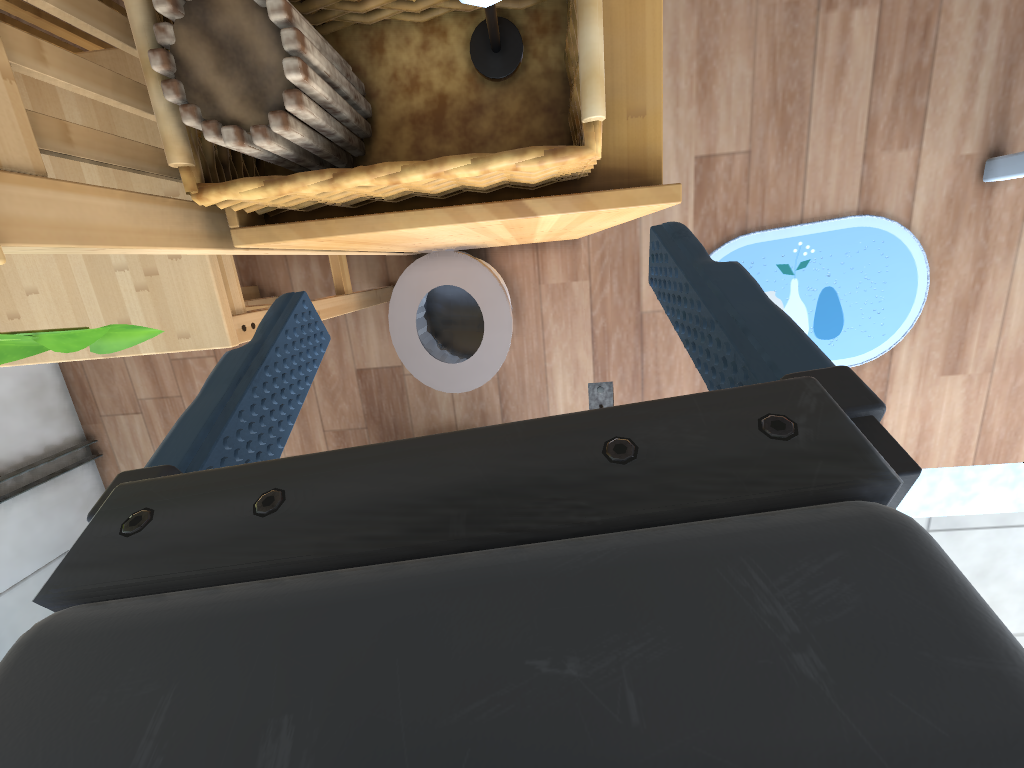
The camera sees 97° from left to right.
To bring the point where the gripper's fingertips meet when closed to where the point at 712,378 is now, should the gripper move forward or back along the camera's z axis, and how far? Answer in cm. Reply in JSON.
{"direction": "back", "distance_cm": 4.2}

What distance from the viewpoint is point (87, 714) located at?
0.153 feet

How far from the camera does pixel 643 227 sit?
1134mm

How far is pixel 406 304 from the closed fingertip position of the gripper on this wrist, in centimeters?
79.4

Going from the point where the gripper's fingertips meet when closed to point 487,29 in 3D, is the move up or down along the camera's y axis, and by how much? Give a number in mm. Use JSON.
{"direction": "up", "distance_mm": 254}

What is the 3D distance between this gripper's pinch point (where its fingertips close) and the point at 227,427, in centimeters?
8.3

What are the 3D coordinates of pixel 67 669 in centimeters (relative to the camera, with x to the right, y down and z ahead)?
(-5.0, 3.2, 5.1)

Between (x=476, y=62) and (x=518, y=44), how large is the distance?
3.7cm

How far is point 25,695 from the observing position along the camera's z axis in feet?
0.16

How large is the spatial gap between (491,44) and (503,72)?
22 mm

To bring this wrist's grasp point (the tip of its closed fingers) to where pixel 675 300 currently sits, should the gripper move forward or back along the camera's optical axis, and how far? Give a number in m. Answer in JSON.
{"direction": "back", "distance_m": 0.024}

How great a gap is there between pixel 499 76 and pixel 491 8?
71 mm

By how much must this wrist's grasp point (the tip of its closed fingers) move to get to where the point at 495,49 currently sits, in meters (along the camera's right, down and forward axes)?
(-0.002, -0.236, 0.212)

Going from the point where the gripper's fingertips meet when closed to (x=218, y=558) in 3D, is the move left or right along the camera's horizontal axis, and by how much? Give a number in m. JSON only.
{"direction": "left", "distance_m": 0.028}

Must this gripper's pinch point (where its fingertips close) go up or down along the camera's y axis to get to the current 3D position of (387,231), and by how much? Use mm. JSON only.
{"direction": "up", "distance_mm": 98}

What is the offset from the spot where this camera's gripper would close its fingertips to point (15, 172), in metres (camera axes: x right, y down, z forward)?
(-0.262, -0.084, 0.099)

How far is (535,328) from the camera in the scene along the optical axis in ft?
3.98

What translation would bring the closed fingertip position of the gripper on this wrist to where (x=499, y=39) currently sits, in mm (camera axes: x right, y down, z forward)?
(1, -235, 201)

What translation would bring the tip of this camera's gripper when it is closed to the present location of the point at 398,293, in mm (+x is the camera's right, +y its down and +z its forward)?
(-216, -149, 751)

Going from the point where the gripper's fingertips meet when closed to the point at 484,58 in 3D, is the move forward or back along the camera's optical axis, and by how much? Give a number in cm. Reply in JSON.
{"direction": "forward", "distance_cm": 22.0}
